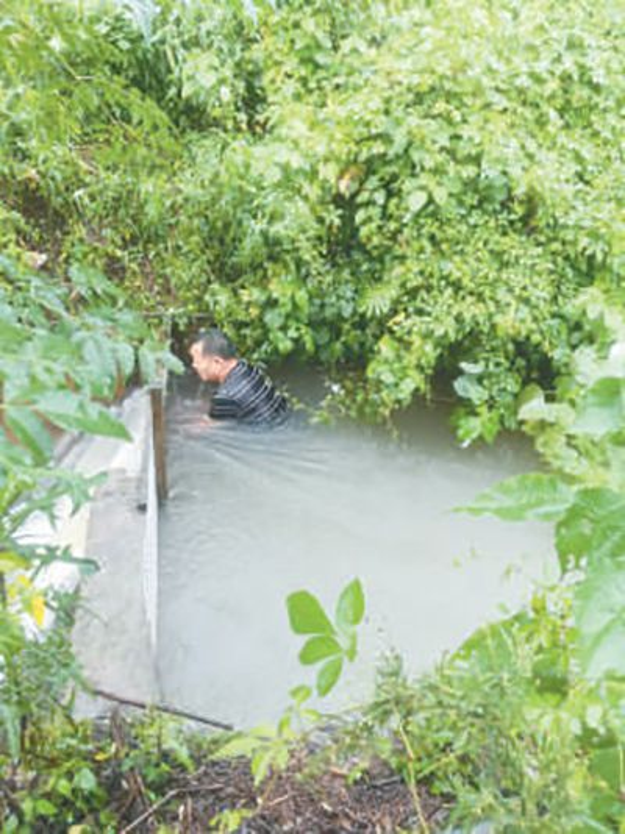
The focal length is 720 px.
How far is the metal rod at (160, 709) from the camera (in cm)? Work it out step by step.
Opposite edges: (88, 691), (233, 727)
Real size ≈ 29.1 cm
Size in the image = √((233 − 88)² + (727 − 691)²) = 149 px
Distance from the camera = focal length × real size / size in the image = 720 × 29.1 / 149 = 140.6 cm
